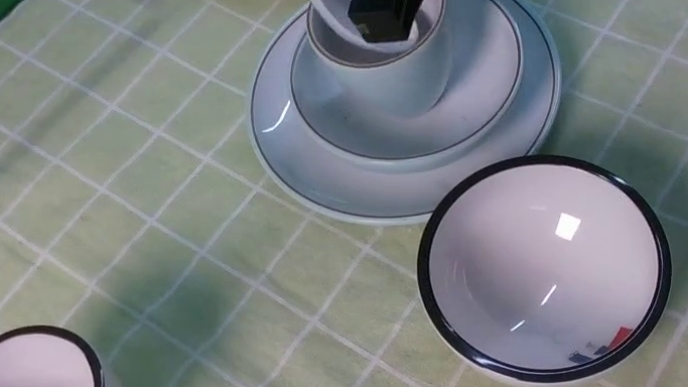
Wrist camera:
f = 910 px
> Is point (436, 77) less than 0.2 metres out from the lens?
no
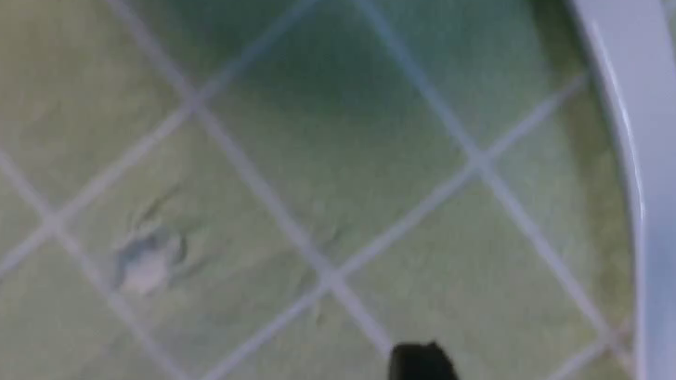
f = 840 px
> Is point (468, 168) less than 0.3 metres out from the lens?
yes
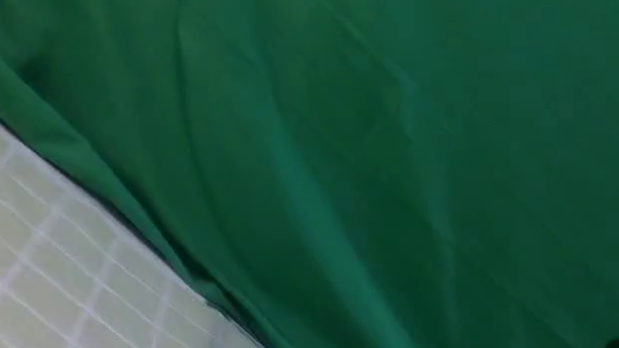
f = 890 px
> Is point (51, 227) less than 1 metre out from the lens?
yes
